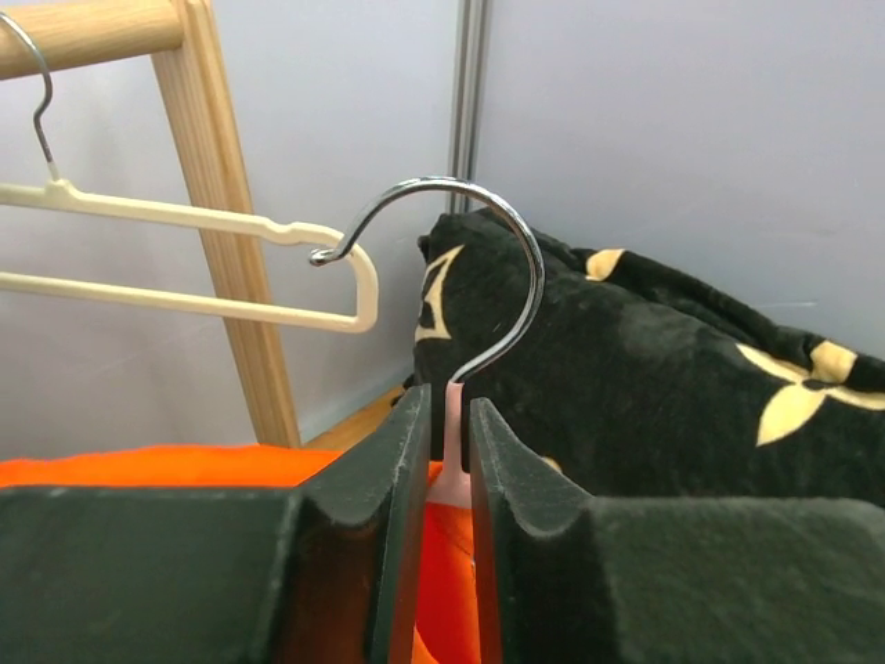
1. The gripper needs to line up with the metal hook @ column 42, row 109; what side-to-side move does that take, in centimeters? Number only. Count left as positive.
19.8
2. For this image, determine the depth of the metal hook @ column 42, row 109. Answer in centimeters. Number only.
25.5
